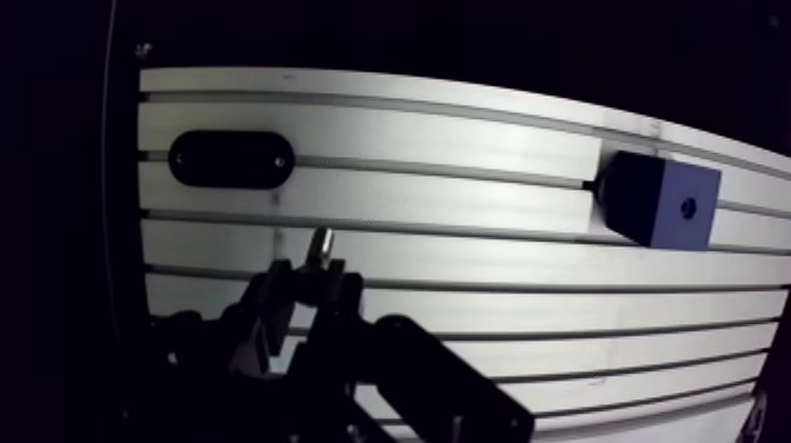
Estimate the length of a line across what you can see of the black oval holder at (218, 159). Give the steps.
Real size: about 4.4 cm
Edges: (230, 188), (232, 131)
Apparent size = sqrt((232 - 230)^2 + (188 - 131)^2) = 57 px
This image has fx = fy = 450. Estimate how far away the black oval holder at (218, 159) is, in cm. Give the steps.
Distance = focal length * real size / apparent size = 450 * 4.4 / 57 = 34.7 cm
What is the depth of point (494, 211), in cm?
37.6
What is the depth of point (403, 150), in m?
0.355
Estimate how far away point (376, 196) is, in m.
0.363
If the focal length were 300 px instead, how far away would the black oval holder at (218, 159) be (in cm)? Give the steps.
Distance = focal length * real size / apparent size = 300 * 4.4 / 57 = 23.2 cm
